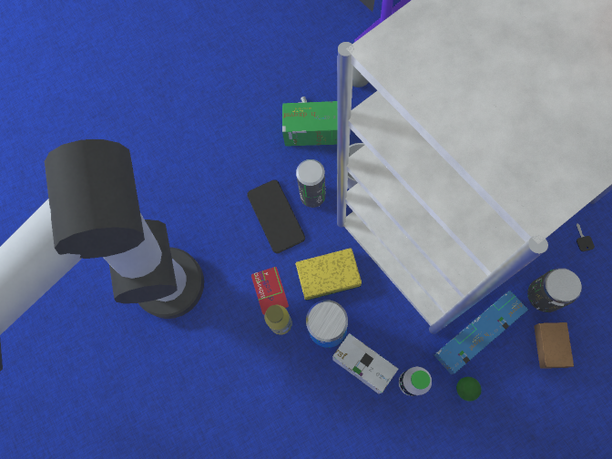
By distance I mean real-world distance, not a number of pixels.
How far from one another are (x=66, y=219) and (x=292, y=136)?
629 millimetres

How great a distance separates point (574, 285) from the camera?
1052mm

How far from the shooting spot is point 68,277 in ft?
3.951

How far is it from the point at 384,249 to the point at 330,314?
0.662 ft

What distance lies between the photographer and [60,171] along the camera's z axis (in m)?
0.688

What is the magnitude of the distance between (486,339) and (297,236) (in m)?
0.405

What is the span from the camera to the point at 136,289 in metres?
0.942

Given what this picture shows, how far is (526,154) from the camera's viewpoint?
58.0 centimetres

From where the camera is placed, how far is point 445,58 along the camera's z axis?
0.615 m

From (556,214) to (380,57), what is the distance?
233 mm

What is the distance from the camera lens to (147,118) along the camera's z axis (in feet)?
4.271

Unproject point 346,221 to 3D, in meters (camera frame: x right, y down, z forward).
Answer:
(0.081, -0.016, 1.192)

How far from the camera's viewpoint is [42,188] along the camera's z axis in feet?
4.152

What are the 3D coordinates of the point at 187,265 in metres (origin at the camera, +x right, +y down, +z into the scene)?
(-0.236, 0.071, 1.163)

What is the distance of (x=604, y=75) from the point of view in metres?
0.600

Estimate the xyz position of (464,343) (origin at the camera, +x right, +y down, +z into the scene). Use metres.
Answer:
(0.288, 0.207, 1.091)

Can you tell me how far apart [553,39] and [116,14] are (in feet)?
3.584
